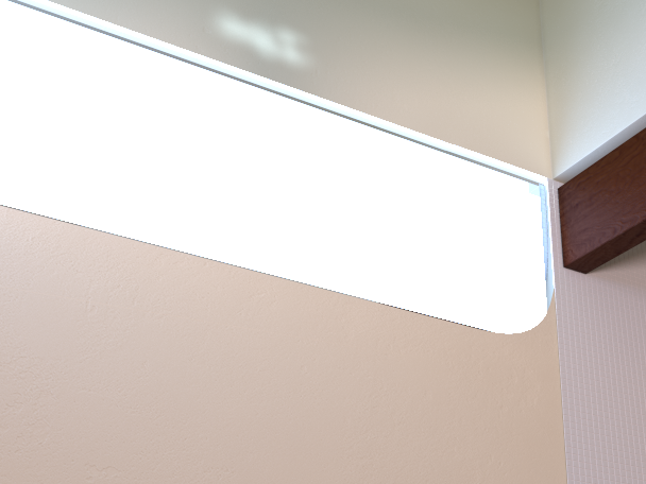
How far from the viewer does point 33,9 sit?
2.41 meters

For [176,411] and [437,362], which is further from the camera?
[437,362]

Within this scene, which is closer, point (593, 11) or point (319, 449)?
point (319, 449)

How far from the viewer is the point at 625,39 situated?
2.85m

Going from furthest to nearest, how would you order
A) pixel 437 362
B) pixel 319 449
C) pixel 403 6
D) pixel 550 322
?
pixel 403 6
pixel 550 322
pixel 437 362
pixel 319 449

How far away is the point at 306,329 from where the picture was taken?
2.26 metres

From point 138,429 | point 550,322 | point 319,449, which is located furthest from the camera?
point 550,322

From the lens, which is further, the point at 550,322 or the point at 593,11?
the point at 593,11

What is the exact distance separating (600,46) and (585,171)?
43cm

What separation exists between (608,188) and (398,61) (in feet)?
2.43

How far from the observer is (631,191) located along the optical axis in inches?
102

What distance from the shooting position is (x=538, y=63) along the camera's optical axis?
10.6 feet

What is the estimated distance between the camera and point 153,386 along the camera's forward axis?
2019mm

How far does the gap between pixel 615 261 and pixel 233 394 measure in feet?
4.59

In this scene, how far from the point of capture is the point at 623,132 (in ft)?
8.90

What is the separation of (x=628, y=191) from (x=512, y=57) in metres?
0.78

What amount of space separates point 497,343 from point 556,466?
0.36 metres

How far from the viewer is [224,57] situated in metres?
2.58

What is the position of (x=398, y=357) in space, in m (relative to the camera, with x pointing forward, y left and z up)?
(2.34, -0.19, -0.29)

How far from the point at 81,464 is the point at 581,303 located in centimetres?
153

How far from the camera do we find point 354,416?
2.20 meters

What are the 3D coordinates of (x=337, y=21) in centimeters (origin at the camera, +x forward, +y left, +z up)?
(286, -5, 66)

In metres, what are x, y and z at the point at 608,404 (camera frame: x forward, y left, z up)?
(2.59, -0.80, -0.46)
